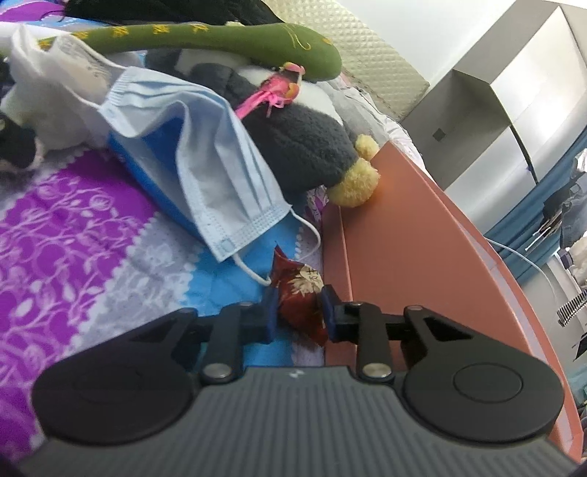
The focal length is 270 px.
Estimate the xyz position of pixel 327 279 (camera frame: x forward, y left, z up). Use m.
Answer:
(0.230, -0.025, -0.045)

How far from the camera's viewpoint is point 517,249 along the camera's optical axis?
1637 mm

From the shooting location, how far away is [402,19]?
1.377m

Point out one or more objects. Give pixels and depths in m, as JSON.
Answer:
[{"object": "small red packet", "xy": [299, 296], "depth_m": 0.135}, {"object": "orange box", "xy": [404, 239], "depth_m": 0.173}]

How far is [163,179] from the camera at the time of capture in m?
0.166

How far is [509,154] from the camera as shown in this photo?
1.487 m

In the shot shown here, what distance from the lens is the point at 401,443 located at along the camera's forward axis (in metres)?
0.034

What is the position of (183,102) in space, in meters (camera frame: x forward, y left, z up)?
(0.149, 0.072, 0.079)

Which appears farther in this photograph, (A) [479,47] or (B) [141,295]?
(A) [479,47]

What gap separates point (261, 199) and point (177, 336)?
12.0 cm

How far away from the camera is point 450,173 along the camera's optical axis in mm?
1712

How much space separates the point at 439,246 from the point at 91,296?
18.6 cm

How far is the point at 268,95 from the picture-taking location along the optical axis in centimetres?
18.9

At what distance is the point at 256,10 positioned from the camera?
0.454 meters

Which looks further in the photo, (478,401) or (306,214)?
(306,214)

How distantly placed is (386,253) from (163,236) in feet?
0.489

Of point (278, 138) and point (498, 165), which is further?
point (498, 165)

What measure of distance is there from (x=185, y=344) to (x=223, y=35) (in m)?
0.259
